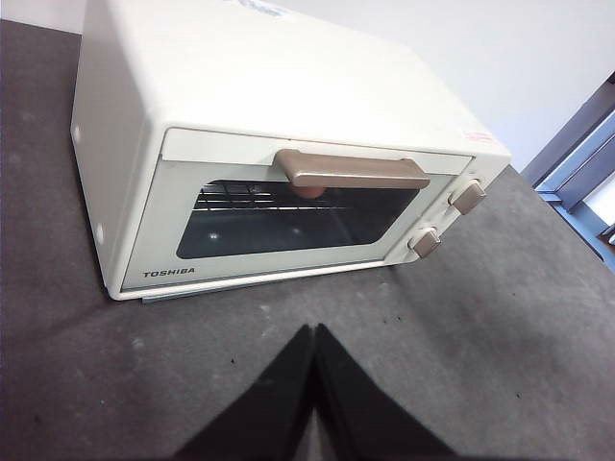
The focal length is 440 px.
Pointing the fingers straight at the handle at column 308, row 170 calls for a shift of 0.2 in to the left and 0.3 in up.
